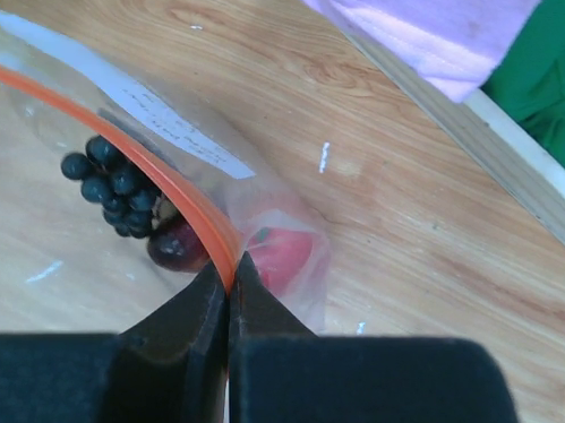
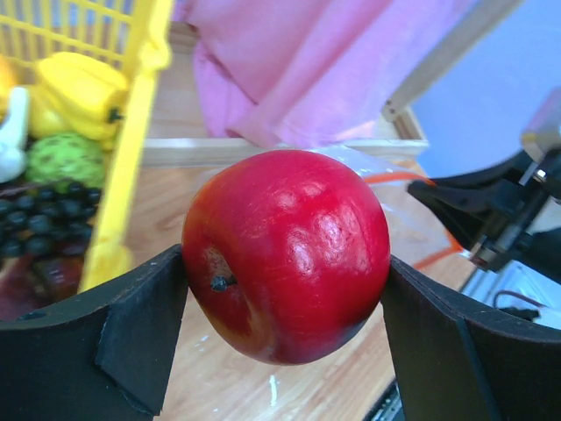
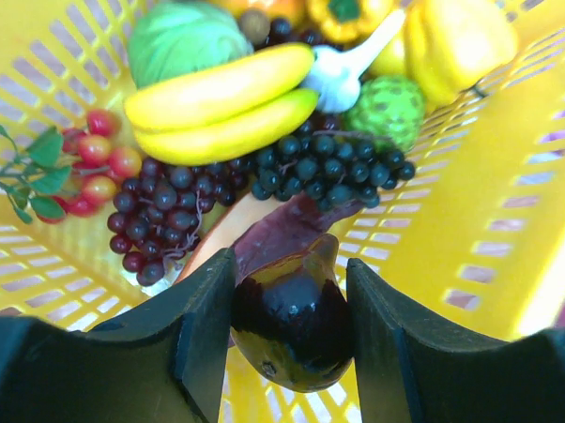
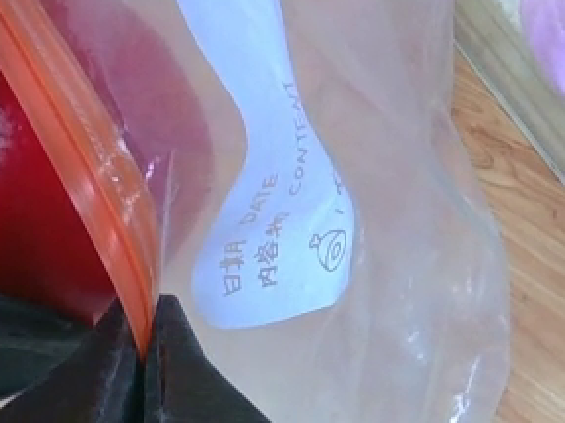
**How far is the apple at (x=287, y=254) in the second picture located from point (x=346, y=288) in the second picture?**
They're about 22 mm apart.

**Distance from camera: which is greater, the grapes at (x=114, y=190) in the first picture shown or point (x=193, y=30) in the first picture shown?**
That's point (x=193, y=30) in the first picture shown.

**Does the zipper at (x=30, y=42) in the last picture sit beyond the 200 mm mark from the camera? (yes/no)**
no

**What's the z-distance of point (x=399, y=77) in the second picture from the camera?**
Somewhere near 326 mm.

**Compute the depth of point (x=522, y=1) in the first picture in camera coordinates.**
Depth: 140 mm.

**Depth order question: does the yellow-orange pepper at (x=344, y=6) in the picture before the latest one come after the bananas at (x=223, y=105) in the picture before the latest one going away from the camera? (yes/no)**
yes

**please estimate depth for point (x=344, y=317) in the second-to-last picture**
Its depth is about 126 mm.

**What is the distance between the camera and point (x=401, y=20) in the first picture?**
The depth is 168 mm.

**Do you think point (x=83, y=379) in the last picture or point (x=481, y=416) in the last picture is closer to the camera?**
Closer: point (x=83, y=379) in the last picture

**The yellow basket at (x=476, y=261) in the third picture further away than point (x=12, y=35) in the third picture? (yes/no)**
no

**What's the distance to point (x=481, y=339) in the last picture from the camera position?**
Depth: 399 mm.

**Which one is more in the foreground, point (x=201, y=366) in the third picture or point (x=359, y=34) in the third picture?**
Point (x=201, y=366) in the third picture is the nearer one.

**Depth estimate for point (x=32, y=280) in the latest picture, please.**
About 136 mm.

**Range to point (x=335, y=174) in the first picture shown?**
It's about 371 mm away.

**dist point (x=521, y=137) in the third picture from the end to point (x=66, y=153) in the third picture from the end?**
That's roughly 392 mm.

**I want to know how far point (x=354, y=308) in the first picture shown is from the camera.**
Looks like 365 mm.

